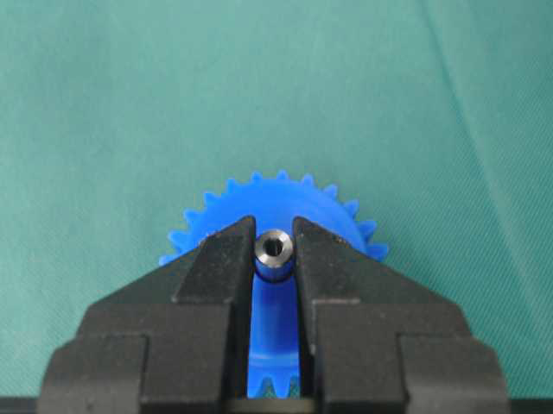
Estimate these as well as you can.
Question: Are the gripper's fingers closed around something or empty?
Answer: The fingers are closed around a small metal cylinder with a hole in its end.

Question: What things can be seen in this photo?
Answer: A blue toothed gear, a small metal cylinder, two dark gripper fingers and a green cloth are in view.

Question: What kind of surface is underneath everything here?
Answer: The surface is covered with green fabric.

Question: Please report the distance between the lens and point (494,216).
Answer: about 225 millimetres

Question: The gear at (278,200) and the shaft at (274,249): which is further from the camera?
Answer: the gear

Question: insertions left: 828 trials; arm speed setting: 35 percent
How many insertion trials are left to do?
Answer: There are 828 trials left.

